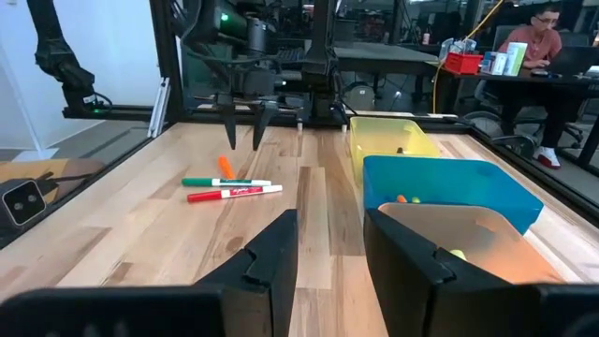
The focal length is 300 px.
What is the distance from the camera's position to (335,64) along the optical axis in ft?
2.298

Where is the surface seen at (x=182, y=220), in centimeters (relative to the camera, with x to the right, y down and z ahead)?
(-16.1, 6.8, 39.3)

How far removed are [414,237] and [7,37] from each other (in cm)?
304.9

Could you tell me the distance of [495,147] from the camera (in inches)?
25.46

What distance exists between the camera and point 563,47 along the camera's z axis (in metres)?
2.343

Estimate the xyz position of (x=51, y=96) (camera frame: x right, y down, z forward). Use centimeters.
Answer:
(-207.7, -57.6, 244.9)

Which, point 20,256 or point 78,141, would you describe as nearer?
point 20,256

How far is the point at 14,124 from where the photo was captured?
2289 mm

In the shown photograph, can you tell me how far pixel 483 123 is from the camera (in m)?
2.171

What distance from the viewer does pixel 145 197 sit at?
0.438 metres

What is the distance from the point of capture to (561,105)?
8.532 ft

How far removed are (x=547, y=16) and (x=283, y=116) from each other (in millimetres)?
2842

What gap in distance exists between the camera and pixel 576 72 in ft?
7.740

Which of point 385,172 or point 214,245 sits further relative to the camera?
point 385,172

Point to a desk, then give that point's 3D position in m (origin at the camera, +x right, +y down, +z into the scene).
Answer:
(520, 78), at (1.520, -0.635, 2.135)

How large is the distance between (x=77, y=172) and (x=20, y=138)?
261.8cm

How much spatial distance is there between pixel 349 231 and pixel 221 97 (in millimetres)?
274

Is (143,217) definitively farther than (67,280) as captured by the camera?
Yes
